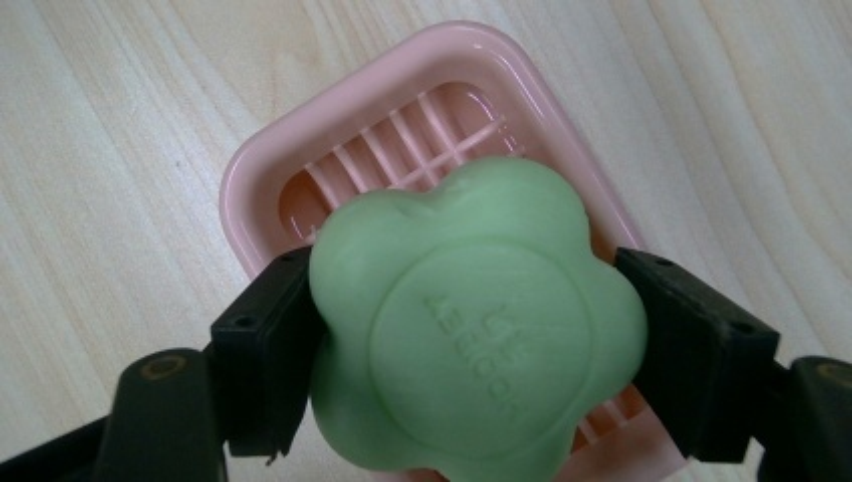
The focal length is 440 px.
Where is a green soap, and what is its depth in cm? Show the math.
Location: (483, 344)
Endpoints: (326, 320), (644, 320)
Apparent span = 644 - 326 = 318 px
True span ≈ 5.4 cm
Depth = focal length × true span / apparent span = 440 × 5.4 / 318 = 7.5 cm
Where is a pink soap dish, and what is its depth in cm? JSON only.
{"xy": [449, 103], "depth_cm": 11.7}
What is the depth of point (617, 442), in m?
0.112
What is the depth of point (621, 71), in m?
0.133
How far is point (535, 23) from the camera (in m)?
0.133
